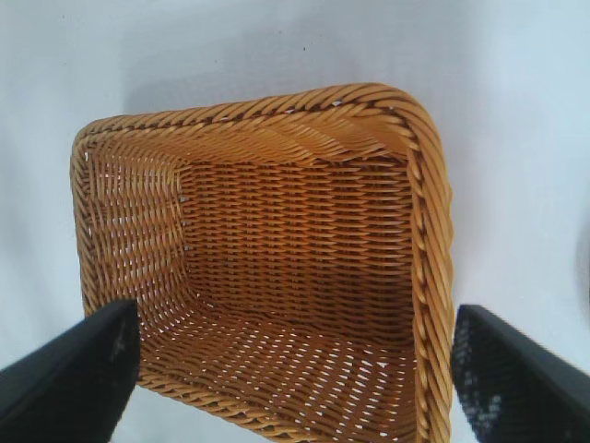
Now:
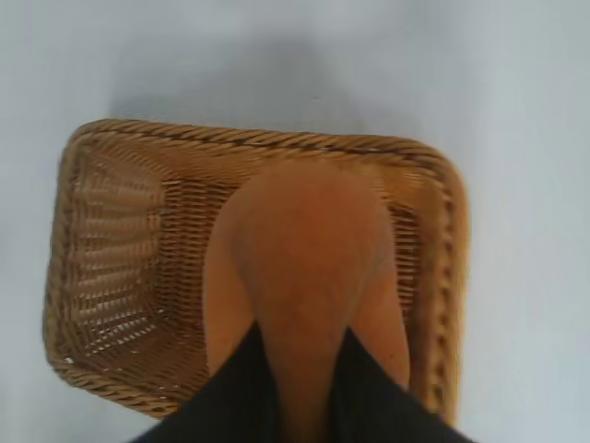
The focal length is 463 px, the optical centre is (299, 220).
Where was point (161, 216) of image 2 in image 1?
[181, 204]
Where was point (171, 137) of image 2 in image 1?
[150, 127]
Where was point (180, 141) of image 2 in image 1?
[158, 130]
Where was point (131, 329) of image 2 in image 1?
[171, 317]
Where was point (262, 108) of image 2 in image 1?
[252, 76]
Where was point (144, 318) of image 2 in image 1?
[183, 304]
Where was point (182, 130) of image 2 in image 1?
[158, 118]
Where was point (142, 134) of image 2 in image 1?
[127, 129]
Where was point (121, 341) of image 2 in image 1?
[161, 329]
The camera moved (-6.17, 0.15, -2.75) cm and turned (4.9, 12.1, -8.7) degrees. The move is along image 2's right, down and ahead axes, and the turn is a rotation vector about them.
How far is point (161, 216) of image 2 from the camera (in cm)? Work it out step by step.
In image 1: (181, 204)
Lens distortion: small
With the camera's turn undone = (181, 204) rotated by (-4.9, -12.1, 8.7) degrees = (71, 217)
Shift in x = 71 − 161 = -90 px
Pixels from centre = 71 − 299 = -228 px
Depth = (focal length × move right − pixels from centre × move ahead) / shift = (463 × (-6.17) − (-228) × (-2.75)) / (-90) = (-2856.71 − 627) / (-90) = -3483.71 / (-90) = 38.7 cm
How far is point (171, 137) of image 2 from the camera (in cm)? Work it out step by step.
In image 1: (150, 127)
Lens distortion: small
With the camera's turn undone = (150, 127) rotated by (-4.9, -12.1, 8.7) degrees = (51, 130)
Shift in x = 51 − 171 = -120 px
Pixels from centre = 51 − 299 = -248 px
Depth = (focal length × move right − pixels from centre × move ahead) / shift = (463 × (-6.17) − (-248) × (-2.75)) / (-120) = (-2856.71 − 682) / (-120) = -3538.71 / (-120) = 29.5 cm
